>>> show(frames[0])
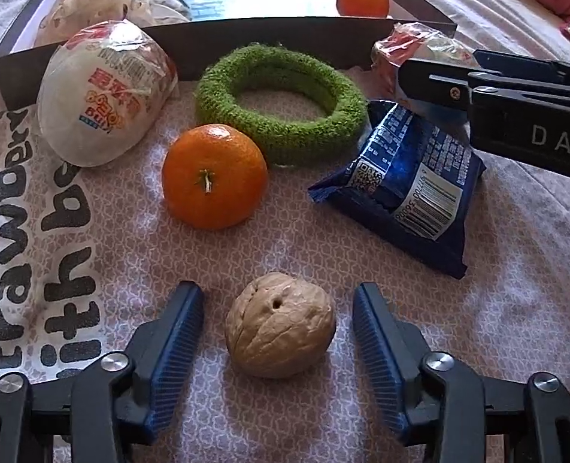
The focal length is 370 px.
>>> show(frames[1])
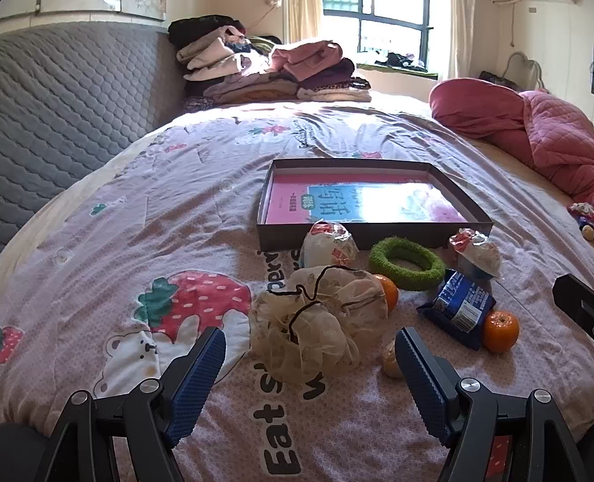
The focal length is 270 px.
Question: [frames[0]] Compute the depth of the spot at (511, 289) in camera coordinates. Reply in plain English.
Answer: Close to 139 millimetres.

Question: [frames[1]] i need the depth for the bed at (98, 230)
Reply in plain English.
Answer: That's 341 millimetres.

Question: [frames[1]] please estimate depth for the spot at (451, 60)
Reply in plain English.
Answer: The camera is 2090 millimetres from the spot at (451, 60).

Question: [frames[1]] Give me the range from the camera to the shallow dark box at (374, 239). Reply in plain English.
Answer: Estimated at 294 millimetres.

